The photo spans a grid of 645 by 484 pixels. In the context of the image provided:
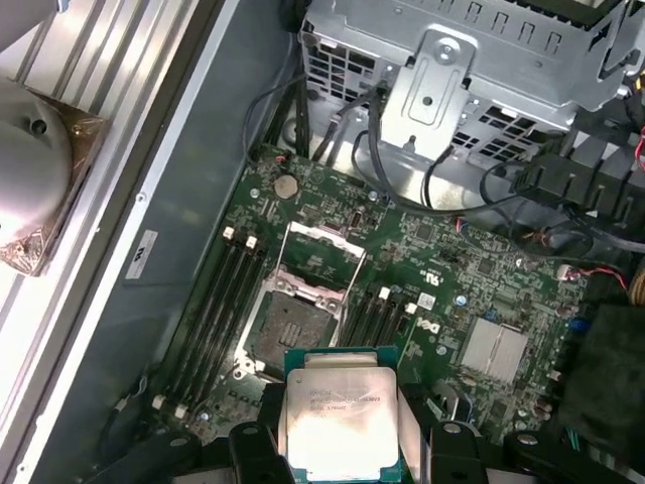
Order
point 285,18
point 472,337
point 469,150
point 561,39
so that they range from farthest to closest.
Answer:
point 469,150 → point 472,337 → point 285,18 → point 561,39

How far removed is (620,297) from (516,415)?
4.82 inches

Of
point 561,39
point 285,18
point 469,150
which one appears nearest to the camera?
point 561,39

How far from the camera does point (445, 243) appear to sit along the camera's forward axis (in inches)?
13.27

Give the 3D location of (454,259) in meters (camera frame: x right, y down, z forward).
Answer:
(0.110, 0.011, 0.329)

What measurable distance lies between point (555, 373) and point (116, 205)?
342mm

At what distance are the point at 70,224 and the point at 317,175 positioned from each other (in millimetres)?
234

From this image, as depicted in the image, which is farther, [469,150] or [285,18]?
[469,150]

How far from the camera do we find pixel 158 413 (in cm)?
33.1

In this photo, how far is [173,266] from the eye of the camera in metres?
0.28

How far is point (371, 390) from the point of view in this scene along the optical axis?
15.4 cm

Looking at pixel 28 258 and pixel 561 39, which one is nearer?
pixel 561 39

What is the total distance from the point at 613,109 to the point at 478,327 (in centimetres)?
17.8

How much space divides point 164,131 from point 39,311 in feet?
0.90

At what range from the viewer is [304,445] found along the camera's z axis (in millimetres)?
153

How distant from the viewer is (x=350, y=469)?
15.3cm

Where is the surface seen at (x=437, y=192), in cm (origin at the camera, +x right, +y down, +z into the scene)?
(10.4, -4.8, 35.4)

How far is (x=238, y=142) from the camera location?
31.2cm

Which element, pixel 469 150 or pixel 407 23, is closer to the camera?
pixel 407 23

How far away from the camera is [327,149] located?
0.36 meters

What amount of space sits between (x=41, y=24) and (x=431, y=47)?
1.215ft

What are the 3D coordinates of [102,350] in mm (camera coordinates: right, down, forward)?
(-126, 60, 229)

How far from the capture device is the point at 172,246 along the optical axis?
268mm
